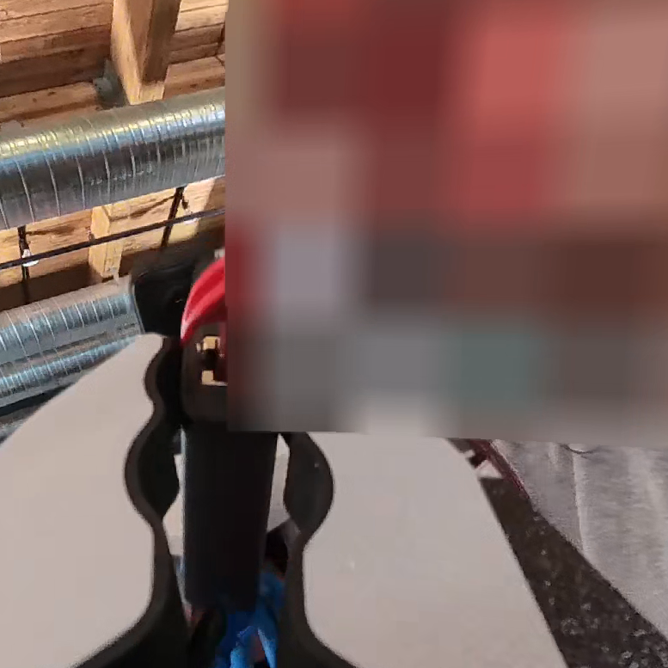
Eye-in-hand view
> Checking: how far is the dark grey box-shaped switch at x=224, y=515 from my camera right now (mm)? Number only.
125
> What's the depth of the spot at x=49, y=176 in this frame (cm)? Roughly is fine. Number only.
279
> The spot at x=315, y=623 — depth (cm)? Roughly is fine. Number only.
7
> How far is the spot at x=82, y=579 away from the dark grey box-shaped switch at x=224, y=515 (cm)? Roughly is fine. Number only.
5
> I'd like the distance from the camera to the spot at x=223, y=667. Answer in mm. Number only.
137
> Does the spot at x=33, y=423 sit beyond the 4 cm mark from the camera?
Yes
